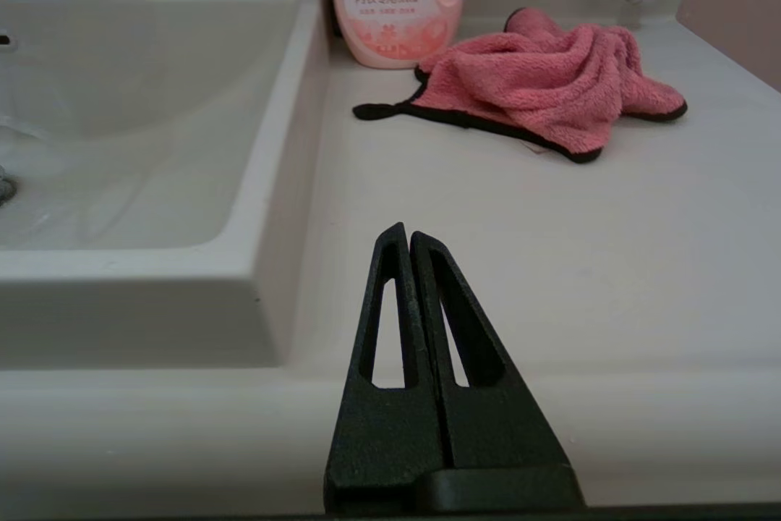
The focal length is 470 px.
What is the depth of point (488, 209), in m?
0.27
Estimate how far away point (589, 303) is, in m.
0.22
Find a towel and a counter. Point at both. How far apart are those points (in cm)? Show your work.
Towel: at (544, 79), depth ~ 29.8 cm
Counter: at (637, 253), depth ~ 24.3 cm
Difference in the image plane ~ 11.8 cm
Depth difference = 29.8 - 24.3 = 5.5 cm
Straight-line distance = sqrt(difference in the image plane**2 + depth difference**2) = sqrt(11.8**2 + 5.5**2) = 13.0 cm
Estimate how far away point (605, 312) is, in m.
0.22
